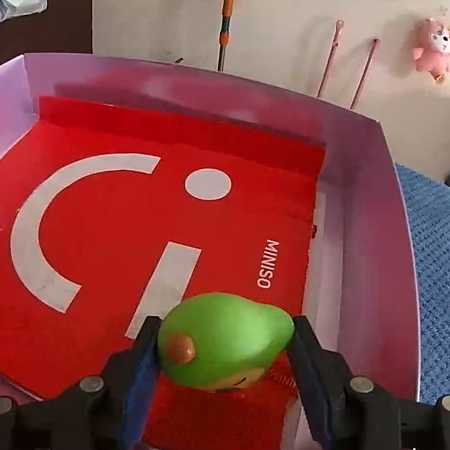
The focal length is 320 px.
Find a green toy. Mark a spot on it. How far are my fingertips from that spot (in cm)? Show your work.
Where the fingertips would meet: at (227, 331), depth ≈ 12.9 cm
Green toy: at (216, 341), depth ≈ 9.0 cm
Forward = object depth - fingertip depth = 9.0 - 12.9 = -3.9 cm
Right of the fingertips ≈ -0.3 cm
Down from the fingertips ≈ -0.8 cm
Straight-line distance = √(forward² + right² + down²) = √((-3.9)² + (-0.3)² + (-0.8)²) = 4.0 cm
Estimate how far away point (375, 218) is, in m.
0.162
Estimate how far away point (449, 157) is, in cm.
115.9
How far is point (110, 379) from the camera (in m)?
0.077
